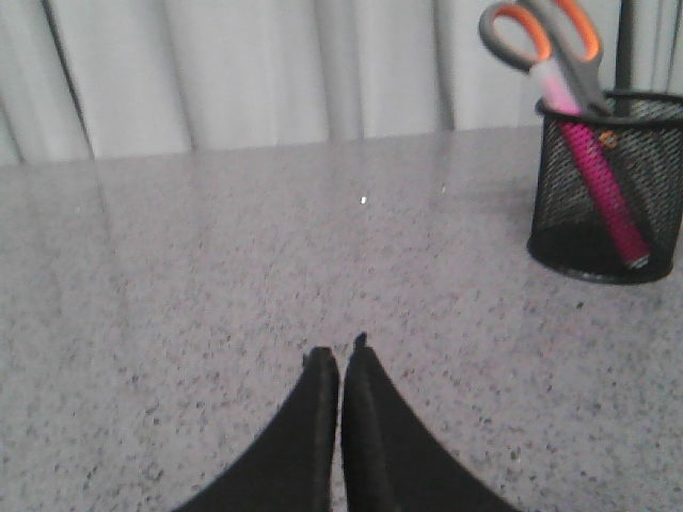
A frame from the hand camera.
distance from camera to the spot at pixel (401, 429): 8 cm.
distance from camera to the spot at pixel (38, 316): 29 cm.
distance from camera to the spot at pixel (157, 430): 21 cm.
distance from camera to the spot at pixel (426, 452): 7 cm.
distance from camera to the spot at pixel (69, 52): 54 cm.
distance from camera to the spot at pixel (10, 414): 22 cm.
